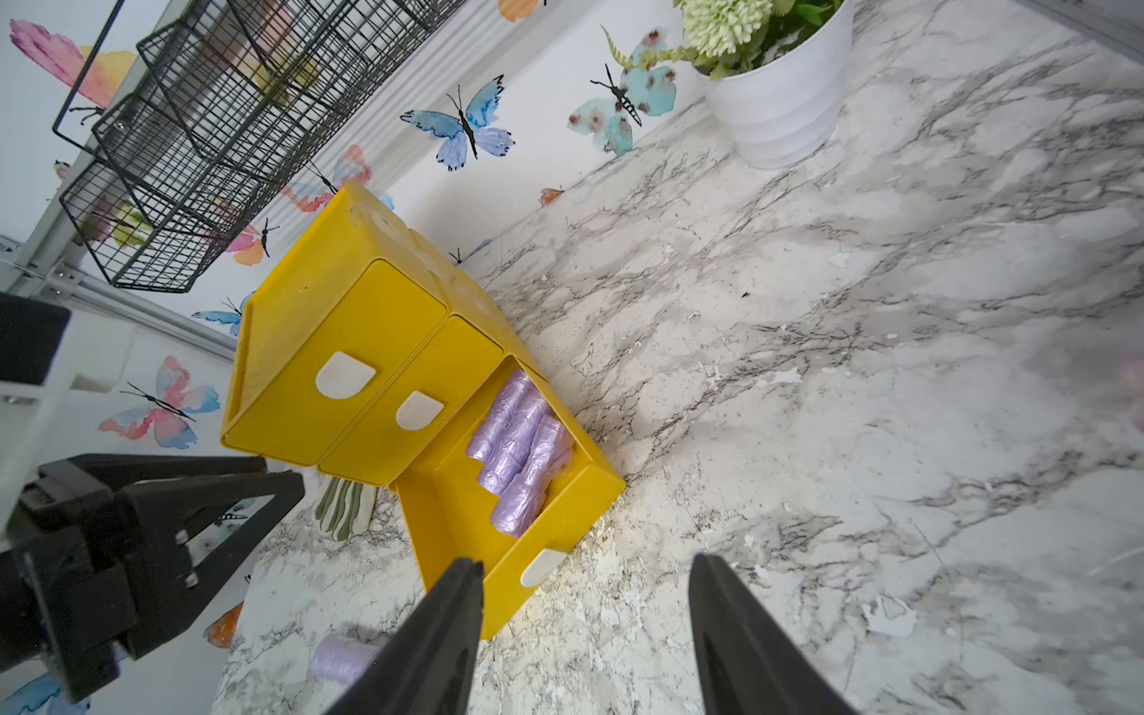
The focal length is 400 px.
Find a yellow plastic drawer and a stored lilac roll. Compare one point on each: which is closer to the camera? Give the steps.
Yellow plastic drawer: at (459, 356), depth ≈ 36.9 cm
Stored lilac roll: at (486, 435), depth ≈ 41.7 cm
Comparison: 36.9 < 41.7
Closer: yellow plastic drawer
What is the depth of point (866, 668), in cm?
22.8
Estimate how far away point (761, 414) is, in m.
0.319
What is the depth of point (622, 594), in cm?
31.6
